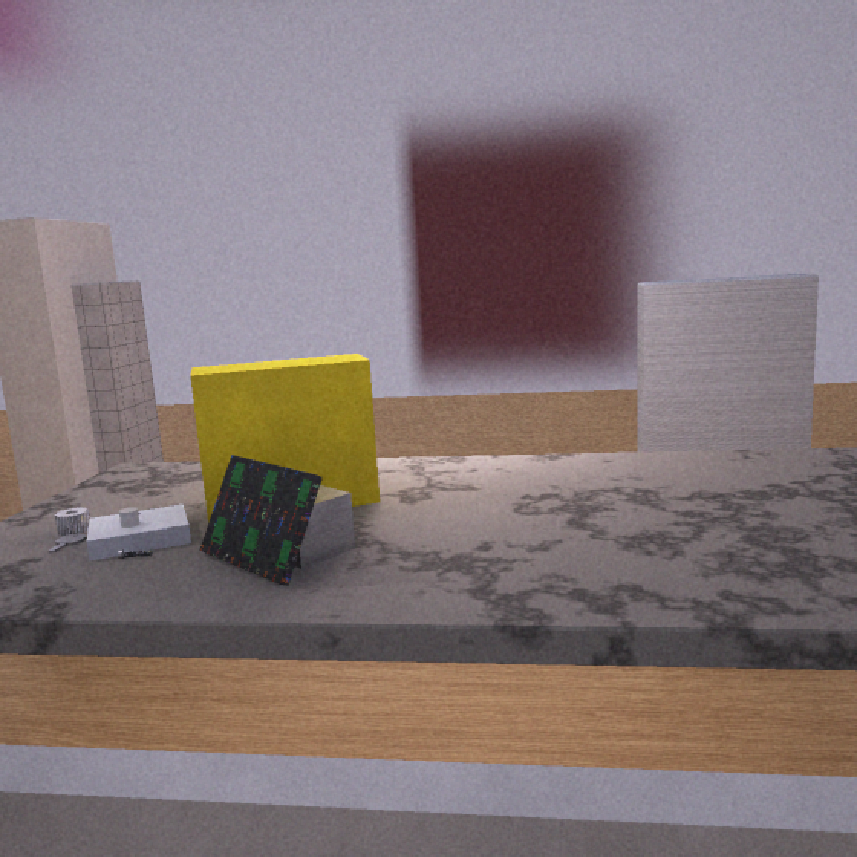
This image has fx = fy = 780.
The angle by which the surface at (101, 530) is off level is 1 deg.
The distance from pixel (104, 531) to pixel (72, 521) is 8 cm.
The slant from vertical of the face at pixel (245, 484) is 28 deg.
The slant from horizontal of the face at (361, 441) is 90 deg.
